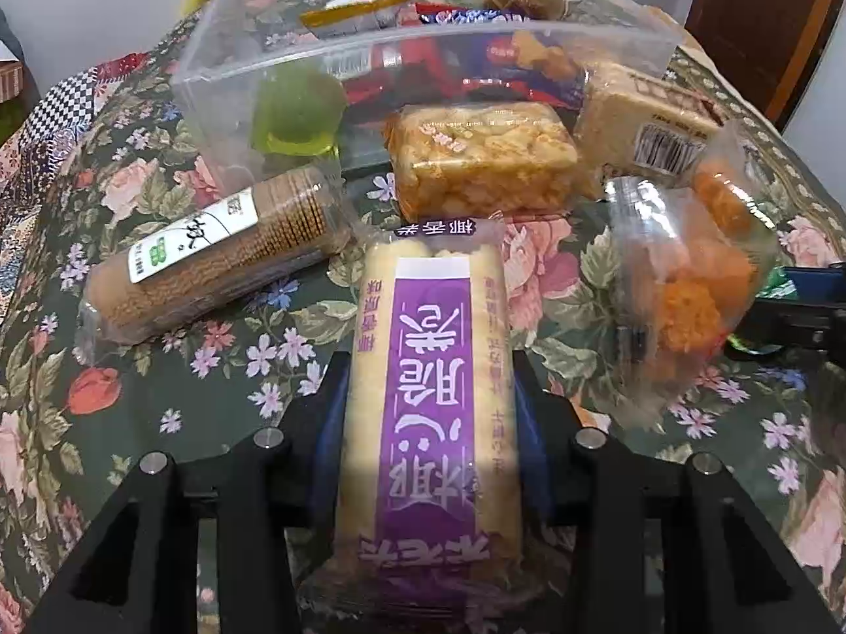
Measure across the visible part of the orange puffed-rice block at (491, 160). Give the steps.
True span ~ 7.3 cm
Endpoints: (392, 165), (578, 156)
Span in pixels = sqrt((578 - 392)**2 + (165 - 156)**2) = 186 px
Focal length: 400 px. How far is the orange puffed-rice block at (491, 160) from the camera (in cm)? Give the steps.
Depth = focal length * true span / span in pixels = 400 * 7.3 / 186 = 15.7 cm
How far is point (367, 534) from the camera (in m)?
0.07
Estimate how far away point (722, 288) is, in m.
0.09
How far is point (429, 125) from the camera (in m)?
0.15
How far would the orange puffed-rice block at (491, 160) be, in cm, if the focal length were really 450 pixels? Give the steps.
Depth = focal length * true span / span in pixels = 450 * 7.3 / 186 = 17.7 cm
